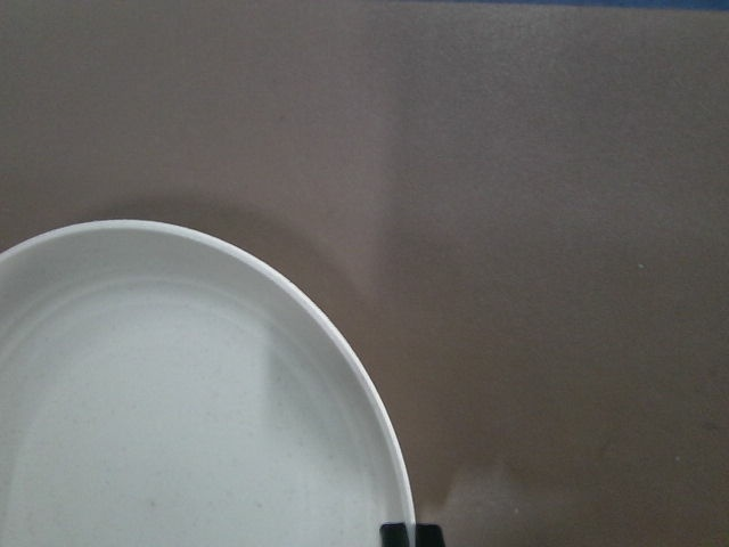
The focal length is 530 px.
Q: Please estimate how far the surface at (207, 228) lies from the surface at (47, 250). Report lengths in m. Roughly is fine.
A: 0.06 metres
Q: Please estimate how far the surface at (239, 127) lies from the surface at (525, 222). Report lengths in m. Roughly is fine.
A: 0.11 metres
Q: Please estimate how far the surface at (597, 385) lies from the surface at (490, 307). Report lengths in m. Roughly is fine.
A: 0.04 metres
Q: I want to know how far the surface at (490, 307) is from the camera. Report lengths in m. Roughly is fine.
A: 0.18 metres
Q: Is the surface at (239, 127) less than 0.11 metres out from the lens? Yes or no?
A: No
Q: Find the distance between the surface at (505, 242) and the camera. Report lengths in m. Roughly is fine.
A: 0.18 metres
